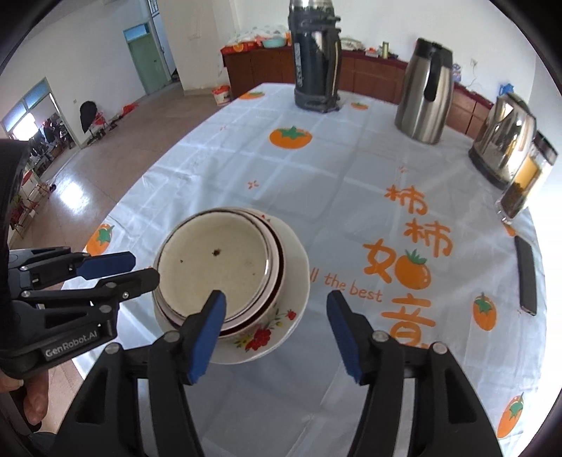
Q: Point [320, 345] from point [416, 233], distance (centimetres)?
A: Looks like 20.8 cm.
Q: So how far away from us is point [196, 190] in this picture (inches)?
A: Approximately 14.1 in.
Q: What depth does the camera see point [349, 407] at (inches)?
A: It's about 6.5 in away.
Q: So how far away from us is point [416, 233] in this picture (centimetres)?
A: I'd estimate 26.5 cm.
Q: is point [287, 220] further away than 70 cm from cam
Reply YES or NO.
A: NO
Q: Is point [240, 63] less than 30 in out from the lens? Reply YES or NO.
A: NO
